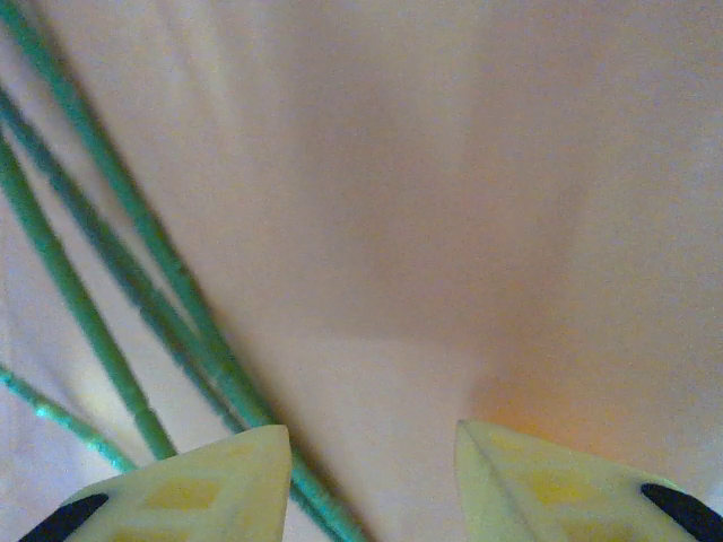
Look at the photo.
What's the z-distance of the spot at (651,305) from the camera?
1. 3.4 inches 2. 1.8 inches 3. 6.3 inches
1.
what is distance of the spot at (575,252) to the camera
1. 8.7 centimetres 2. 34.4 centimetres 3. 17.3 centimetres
1.
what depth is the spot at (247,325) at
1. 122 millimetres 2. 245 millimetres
1.
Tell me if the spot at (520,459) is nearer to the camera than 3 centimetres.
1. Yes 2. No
2.
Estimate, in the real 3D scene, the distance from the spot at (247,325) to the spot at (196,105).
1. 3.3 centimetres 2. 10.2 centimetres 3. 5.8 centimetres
3.
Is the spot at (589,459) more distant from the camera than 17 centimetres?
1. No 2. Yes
1.
